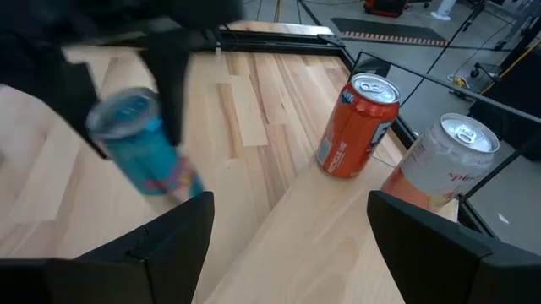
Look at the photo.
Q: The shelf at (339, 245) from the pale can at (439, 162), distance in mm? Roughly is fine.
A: About 130 mm
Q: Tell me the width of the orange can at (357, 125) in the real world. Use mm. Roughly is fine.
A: About 62 mm
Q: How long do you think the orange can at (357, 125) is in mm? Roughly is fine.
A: About 129 mm
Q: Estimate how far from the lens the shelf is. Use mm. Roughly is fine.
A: About 295 mm
